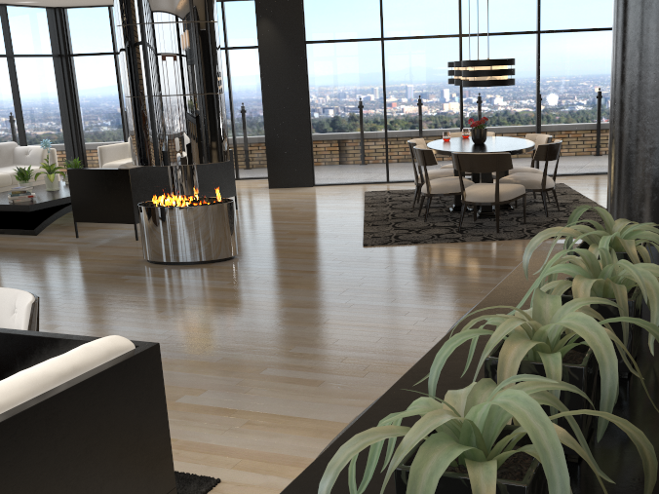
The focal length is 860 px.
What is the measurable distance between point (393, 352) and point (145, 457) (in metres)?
2.37

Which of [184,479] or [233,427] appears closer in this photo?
[184,479]

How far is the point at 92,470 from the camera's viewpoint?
272 cm

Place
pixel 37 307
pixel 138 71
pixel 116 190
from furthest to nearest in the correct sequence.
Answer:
1. pixel 116 190
2. pixel 138 71
3. pixel 37 307

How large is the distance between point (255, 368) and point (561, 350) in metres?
3.82

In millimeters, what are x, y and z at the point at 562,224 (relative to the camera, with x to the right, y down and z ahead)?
(2393, -231, 8737)

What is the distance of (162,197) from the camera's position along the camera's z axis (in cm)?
794

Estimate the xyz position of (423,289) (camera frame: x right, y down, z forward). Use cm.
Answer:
(72, 33, 651)

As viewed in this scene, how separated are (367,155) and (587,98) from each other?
3.27 metres

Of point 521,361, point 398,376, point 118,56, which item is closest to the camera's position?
point 521,361

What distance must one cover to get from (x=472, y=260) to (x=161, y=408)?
15.6 ft

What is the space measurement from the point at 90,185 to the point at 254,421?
575 centimetres

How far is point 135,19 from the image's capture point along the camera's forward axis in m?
7.49

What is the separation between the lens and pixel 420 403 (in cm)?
104

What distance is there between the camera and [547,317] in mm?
1319

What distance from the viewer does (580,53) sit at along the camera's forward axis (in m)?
12.2

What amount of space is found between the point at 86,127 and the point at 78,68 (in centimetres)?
90

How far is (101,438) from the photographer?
276 cm

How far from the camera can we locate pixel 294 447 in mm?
3854

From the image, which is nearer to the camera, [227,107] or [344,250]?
[344,250]

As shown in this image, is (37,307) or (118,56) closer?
(37,307)

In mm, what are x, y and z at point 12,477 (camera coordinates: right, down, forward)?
(-885, 647, 2419)

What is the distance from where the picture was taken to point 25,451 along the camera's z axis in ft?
8.09
